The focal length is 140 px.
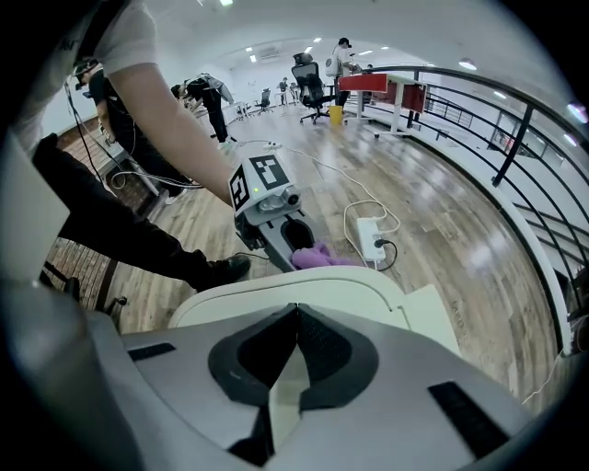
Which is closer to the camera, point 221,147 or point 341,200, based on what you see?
point 341,200

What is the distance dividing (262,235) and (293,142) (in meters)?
1.79

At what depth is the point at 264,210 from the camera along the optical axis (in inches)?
7.34

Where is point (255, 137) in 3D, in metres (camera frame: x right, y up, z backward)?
(-0.705, 1.683, -2.001)

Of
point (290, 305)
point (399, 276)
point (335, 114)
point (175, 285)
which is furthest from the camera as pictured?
point (335, 114)

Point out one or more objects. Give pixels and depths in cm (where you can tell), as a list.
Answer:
- railing (515, 120)
- white power strip (370, 238): 56.8 cm

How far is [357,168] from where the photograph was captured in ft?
3.17

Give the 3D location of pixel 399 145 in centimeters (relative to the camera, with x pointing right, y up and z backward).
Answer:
(116.4, 103.6, -119.3)

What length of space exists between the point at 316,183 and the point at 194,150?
0.82m

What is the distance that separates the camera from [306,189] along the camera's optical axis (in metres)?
0.89

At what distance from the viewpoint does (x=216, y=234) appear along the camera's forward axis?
2.539 feet

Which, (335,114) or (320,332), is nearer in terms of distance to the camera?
(320,332)

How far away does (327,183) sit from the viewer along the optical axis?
89.8 centimetres

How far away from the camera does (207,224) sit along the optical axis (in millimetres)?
839

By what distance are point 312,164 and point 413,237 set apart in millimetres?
930

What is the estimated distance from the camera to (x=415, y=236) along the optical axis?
0.56 meters

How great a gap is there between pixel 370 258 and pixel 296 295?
19.35 inches

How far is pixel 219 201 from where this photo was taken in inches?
38.56
